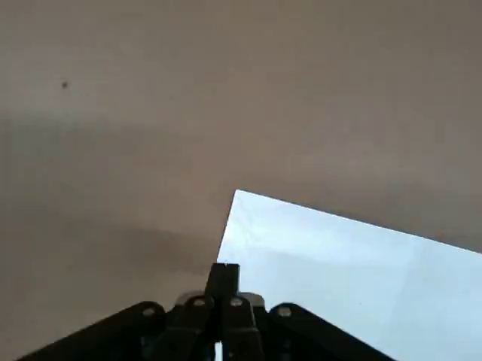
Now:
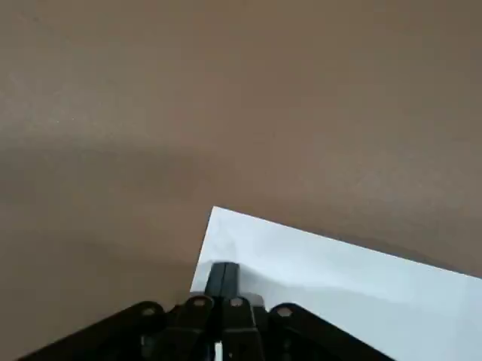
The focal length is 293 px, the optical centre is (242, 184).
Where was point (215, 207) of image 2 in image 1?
[237, 191]
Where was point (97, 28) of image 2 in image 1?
[145, 51]
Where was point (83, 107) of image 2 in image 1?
[136, 113]
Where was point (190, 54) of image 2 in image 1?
[219, 72]
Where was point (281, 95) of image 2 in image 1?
[287, 105]
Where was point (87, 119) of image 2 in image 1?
[139, 123]
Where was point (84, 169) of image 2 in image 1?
[138, 161]
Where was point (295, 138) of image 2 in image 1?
[298, 137]
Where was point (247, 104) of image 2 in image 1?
[262, 112]
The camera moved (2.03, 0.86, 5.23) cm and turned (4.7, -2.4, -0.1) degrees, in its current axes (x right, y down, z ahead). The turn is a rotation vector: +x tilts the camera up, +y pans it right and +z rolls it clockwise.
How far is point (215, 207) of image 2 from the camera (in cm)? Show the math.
Same point in image 1: (237, 191)
Lens distortion: small
With the camera's turn undone = (237, 191) rotated by (-4.7, 2.4, 0.1) degrees = (249, 215)
Parallax in x = 249 - 215 = 34 px
Pixels from centre = 249 - 242 = 7 px
Depth = (focal length * move right - pixels from centre * move ahead) / parallax = (293 * 2.03 - 7 * 5.23) / 34 = (594.79 - 36.61) / 34 = 558.18 / 34 = 16.4 cm
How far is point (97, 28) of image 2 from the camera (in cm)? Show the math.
Same point in image 1: (145, 51)
Lens distortion: small
With the camera's turn undone = (145, 51) rotated by (-4.7, 2.4, 0.1) degrees = (162, 80)
Parallax in x = 162 - 97 = 65 px
Pixels from centre = 162 - 242 = -80 px
Depth = (focal length * move right - pixels from centre * move ahead) / parallax = (293 * 2.03 - (-80) * 5.23) / 65 = (594.79 - (-418.4)) / 65 = 1013.19 / 65 = 15.6 cm
